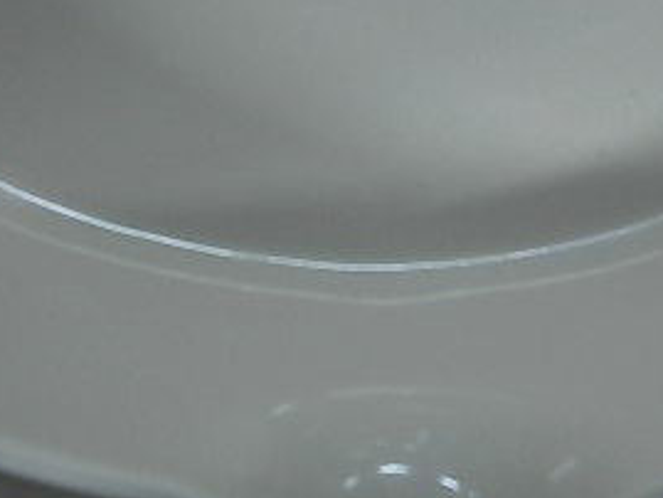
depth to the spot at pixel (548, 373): 16 cm
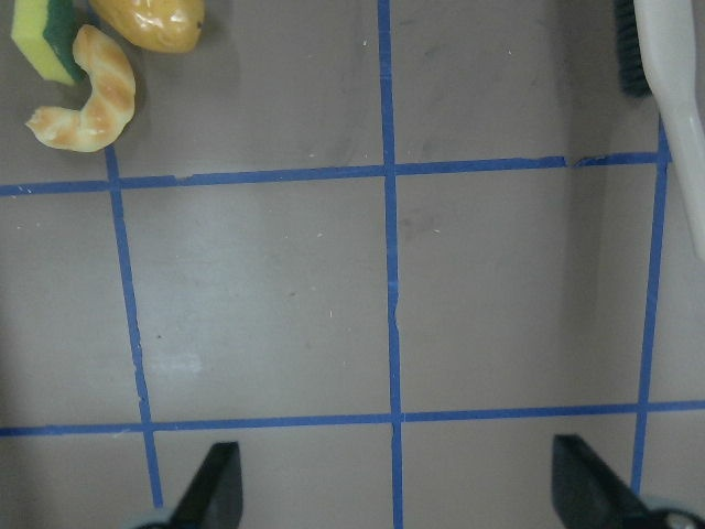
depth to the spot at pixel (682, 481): 51 cm
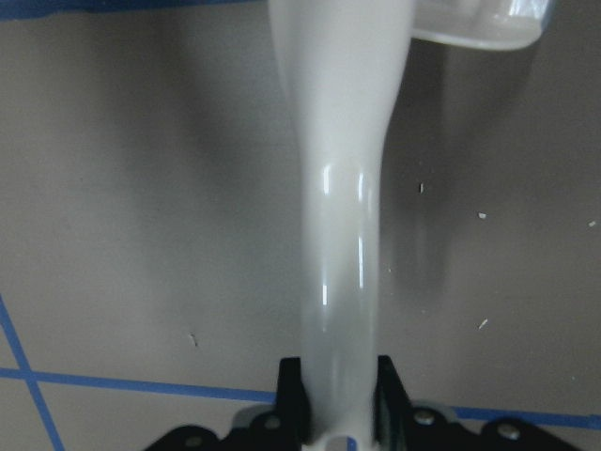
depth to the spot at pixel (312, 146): 12 cm
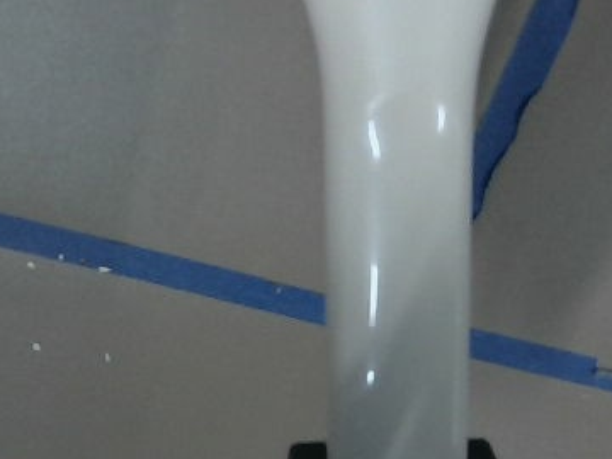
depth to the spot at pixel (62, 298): 21 cm
